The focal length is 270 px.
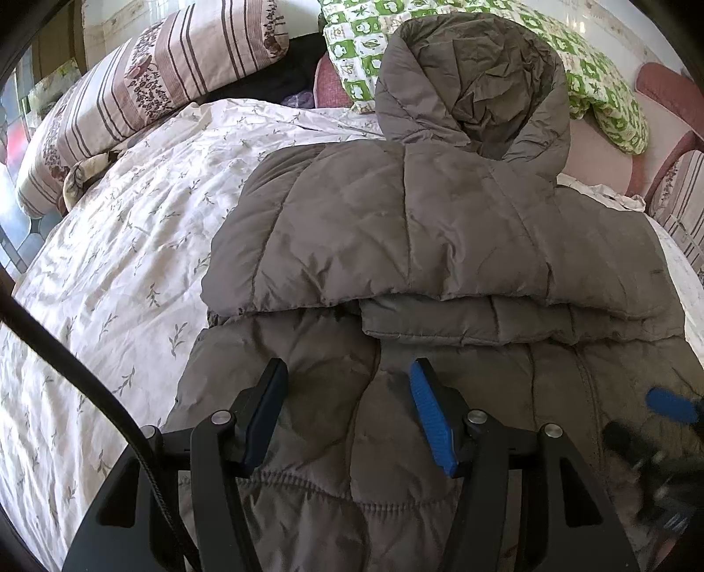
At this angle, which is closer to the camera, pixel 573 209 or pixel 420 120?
pixel 573 209

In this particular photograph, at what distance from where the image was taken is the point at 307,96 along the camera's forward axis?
1.366ft

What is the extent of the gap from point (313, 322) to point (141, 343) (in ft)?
0.449

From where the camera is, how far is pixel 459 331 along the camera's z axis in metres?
0.122

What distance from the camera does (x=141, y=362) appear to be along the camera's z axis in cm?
14.4

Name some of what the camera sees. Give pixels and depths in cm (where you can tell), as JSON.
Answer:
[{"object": "bed", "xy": [110, 264]}, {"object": "grey hooded jacket", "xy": [417, 247], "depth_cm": 11.6}]

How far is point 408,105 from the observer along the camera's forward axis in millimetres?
260

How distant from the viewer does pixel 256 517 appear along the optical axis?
7.6cm

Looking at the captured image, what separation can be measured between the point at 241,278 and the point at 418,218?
9.0cm

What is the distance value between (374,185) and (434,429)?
0.125 meters

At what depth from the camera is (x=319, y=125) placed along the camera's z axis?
1.205 feet

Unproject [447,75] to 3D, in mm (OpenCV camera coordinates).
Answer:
(118, -265, 233)

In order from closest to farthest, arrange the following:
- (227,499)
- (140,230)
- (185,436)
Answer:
1. (227,499)
2. (185,436)
3. (140,230)

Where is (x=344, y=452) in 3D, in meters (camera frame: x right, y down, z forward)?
(-0.002, 0.066, 0.100)

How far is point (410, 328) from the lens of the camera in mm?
123

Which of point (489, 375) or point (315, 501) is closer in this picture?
point (315, 501)

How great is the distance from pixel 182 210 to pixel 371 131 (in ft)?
0.968

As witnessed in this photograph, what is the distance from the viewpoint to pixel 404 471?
0.302 feet
